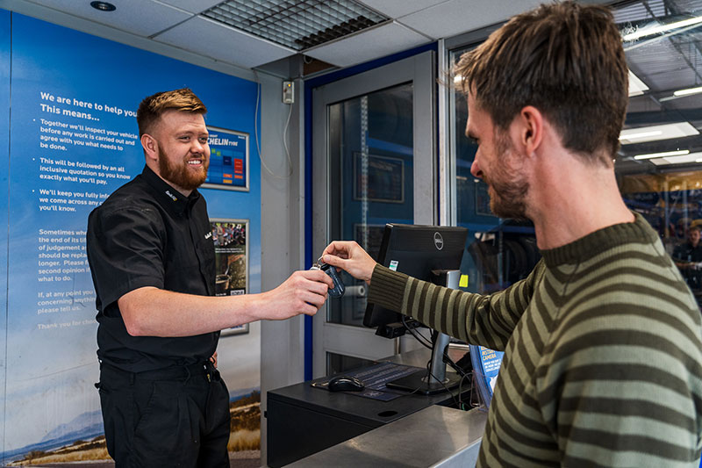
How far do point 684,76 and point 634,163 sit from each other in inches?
15.7

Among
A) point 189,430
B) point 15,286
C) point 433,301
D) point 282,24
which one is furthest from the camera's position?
point 282,24

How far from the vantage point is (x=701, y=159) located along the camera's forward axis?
7.02 ft

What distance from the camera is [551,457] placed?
2.33 ft

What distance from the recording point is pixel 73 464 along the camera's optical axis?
2.44 m

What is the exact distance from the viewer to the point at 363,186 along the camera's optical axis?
334 cm

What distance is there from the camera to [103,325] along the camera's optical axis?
5.93 ft

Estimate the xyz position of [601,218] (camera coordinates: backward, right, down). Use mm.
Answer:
(-747, 364, -23)

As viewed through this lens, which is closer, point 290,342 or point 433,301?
point 433,301

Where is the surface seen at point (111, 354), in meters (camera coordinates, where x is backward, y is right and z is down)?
(-1.80, -0.84, 0.42)

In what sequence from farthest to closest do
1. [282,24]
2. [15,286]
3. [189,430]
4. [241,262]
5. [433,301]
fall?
[241,262]
[282,24]
[15,286]
[189,430]
[433,301]

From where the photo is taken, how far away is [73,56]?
2477 millimetres

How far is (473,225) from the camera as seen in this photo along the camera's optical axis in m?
2.87

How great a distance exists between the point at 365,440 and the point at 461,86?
88cm

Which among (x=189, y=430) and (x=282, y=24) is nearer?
(x=189, y=430)

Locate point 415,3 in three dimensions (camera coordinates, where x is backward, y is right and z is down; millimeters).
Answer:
(-2381, 299, -1068)

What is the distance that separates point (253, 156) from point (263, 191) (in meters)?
0.24

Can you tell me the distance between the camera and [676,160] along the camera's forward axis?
7.21ft

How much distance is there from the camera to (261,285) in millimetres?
3363

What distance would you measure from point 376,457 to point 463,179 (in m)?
1.98

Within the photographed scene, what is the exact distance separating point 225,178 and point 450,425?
2159 millimetres

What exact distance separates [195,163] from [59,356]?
1.19 meters
